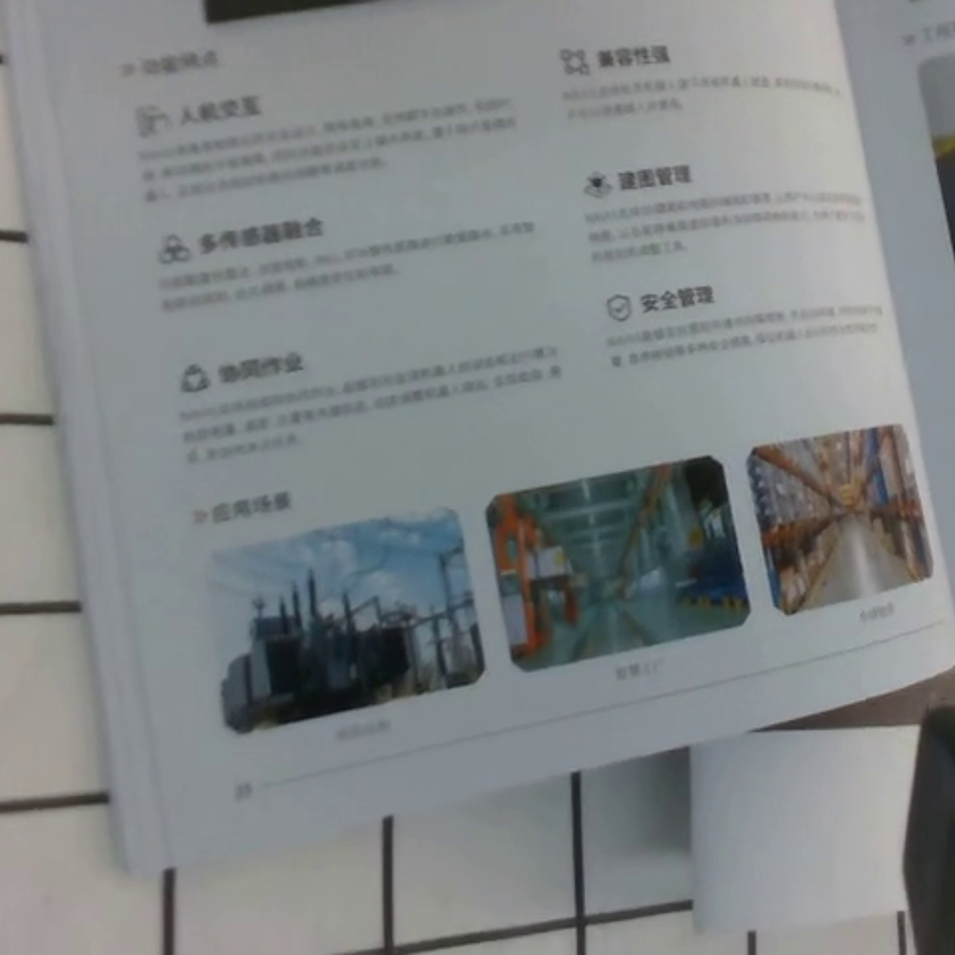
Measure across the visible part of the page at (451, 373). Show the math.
Physical size ≈ 22.5 cm
Opposite edges: (67, 440), (887, 299)
Apparent size = √((887 - 67)² + (440 - 299)²) = 832 px
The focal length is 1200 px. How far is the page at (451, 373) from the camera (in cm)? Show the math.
Depth = focal length × physical size / apparent size = 1200 × 22.5 / 832 = 32.5 cm
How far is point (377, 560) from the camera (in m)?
0.300
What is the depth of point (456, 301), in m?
0.320
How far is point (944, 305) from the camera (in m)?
0.350
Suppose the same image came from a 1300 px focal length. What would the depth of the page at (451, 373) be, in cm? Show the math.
Depth = focal length × physical size / apparent size = 1300 × 22.5 / 832 = 35.2 cm
